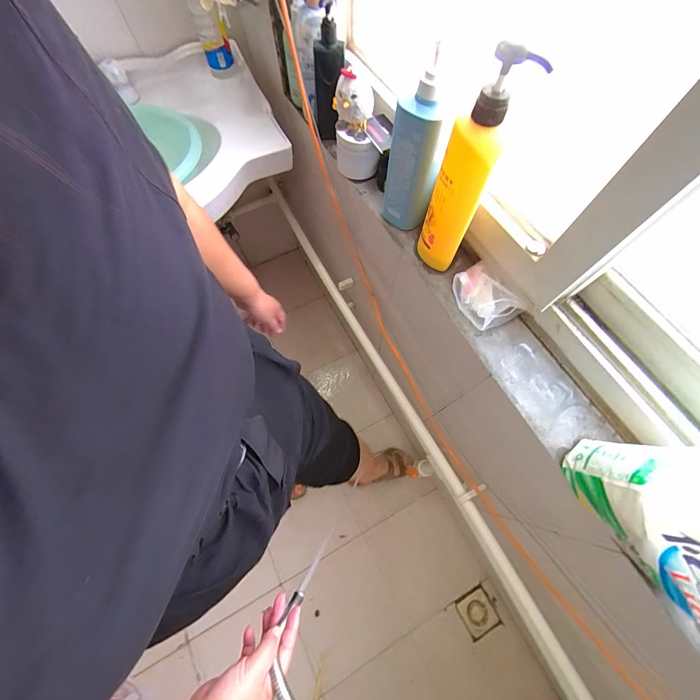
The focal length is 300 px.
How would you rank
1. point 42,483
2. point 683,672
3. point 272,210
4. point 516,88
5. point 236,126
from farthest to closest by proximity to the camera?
point 272,210, point 236,126, point 683,672, point 516,88, point 42,483

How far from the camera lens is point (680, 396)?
385mm

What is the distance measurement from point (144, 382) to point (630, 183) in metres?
0.417

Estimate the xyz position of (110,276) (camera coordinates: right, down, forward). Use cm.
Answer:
(-11.6, -3.6, 14.7)

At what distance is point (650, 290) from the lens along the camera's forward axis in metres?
0.412

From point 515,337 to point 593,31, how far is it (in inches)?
12.87

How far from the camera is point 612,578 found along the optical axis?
1.249ft

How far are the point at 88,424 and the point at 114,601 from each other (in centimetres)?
8.4

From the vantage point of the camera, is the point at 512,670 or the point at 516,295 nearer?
the point at 516,295

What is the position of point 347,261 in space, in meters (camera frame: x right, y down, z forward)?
(-0.009, -0.284, 0.970)

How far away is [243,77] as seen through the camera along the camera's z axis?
2.406ft

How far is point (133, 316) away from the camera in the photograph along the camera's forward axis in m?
0.153

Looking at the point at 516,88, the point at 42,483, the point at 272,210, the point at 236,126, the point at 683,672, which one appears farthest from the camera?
the point at 272,210

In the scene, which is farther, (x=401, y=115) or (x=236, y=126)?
(x=236, y=126)

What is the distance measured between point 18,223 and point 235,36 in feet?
3.147

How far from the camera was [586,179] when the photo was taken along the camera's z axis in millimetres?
419

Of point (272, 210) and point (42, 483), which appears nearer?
point (42, 483)

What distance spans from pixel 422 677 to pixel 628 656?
2.781 ft

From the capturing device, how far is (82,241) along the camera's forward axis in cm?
14.1

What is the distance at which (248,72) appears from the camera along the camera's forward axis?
0.727m

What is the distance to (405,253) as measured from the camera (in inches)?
20.49

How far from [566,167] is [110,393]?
54.6 centimetres

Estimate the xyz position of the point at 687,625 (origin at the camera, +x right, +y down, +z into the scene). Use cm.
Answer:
(37.7, 30.7, 33.9)
